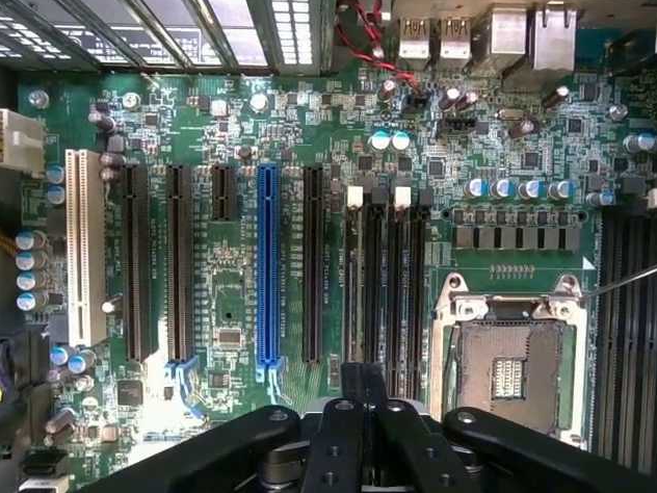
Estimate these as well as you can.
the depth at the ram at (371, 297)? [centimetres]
19.4 centimeters from the camera.
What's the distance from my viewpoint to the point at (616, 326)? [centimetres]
Around 19.9 centimeters.
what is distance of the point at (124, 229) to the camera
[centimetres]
The point at (124, 229) sits about 18.5 centimeters away.
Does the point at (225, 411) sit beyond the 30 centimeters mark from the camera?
No.
